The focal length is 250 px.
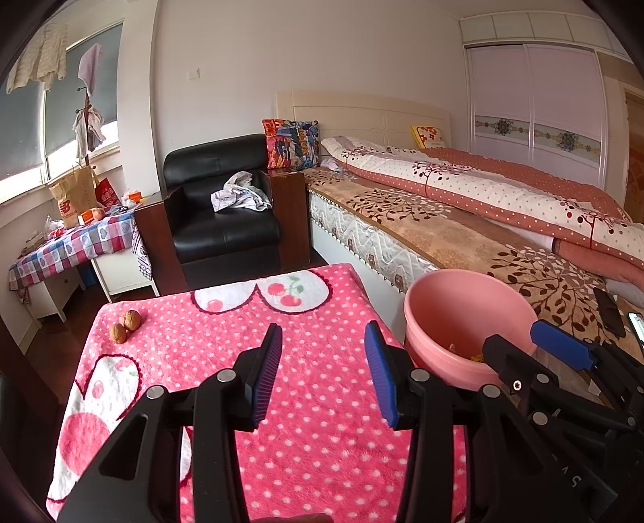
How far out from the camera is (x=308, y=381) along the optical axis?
0.267 metres

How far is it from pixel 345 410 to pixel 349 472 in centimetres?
7.3

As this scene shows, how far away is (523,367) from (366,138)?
6.664ft

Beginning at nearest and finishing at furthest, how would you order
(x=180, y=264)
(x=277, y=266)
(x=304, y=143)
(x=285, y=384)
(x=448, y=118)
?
1. (x=285, y=384)
2. (x=180, y=264)
3. (x=277, y=266)
4. (x=304, y=143)
5. (x=448, y=118)

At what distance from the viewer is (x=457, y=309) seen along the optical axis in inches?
16.10

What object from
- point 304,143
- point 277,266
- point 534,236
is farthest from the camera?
point 304,143

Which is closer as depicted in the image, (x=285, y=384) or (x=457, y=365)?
(x=457, y=365)

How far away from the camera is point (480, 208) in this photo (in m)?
0.625

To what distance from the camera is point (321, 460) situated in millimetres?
178

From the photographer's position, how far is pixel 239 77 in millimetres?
1348

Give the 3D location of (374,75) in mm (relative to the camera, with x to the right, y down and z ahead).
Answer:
(445, -1641, 1643)

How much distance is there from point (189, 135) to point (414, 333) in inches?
73.40

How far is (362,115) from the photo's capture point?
67.18 inches

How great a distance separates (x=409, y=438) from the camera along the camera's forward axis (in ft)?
0.614

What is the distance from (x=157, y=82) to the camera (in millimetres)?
1123

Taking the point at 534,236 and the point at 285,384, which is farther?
the point at 534,236

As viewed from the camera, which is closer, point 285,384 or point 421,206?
point 285,384

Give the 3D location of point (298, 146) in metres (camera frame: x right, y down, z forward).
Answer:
(-0.161, -0.793, 1.517)

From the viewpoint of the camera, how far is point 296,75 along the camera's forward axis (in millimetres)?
1469

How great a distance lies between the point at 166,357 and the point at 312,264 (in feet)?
3.839

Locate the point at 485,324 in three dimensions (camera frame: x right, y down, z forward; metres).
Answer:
(0.306, 0.112, 0.385)

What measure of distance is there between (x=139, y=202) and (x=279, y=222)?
881mm

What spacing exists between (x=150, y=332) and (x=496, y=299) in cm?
59.6
